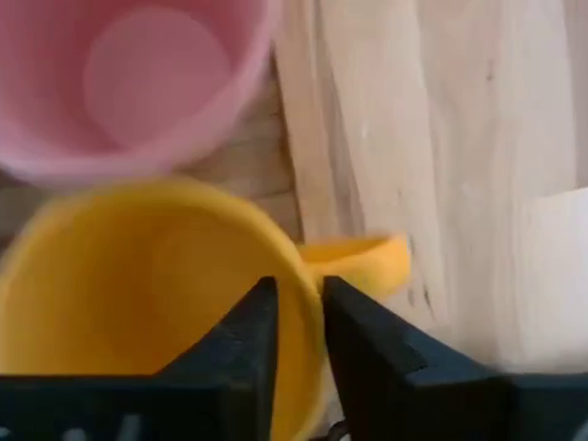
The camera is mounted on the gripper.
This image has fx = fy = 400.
- fingertip distance (the pink mug @ (91, 91)): 14 cm
